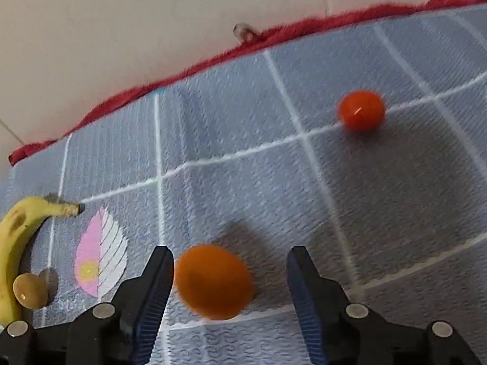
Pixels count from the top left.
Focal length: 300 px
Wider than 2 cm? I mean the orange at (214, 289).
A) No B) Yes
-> B) Yes
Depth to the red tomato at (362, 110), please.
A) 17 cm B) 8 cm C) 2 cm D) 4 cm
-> A) 17 cm
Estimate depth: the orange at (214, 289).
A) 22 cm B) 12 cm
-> B) 12 cm
